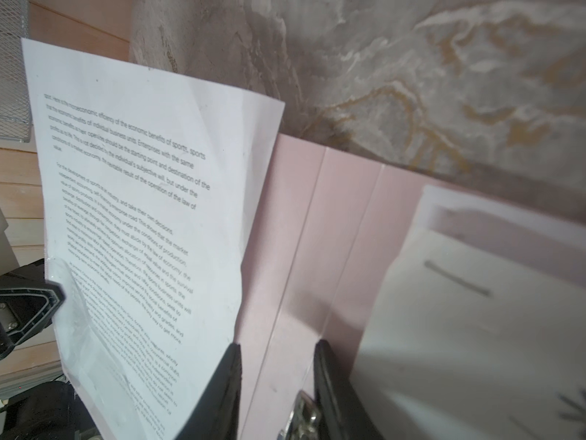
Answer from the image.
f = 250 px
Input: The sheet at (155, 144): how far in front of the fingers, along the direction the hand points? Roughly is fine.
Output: The sheet at (155, 144) is 3 inches ahead.
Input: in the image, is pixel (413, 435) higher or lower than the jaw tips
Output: In the image, pixel (413, 435) appears lower than the jaw tips.
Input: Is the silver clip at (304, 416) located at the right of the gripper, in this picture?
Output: Yep.
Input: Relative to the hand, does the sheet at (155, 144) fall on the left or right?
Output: Hmm, left.
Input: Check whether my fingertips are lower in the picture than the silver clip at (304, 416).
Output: Nope.
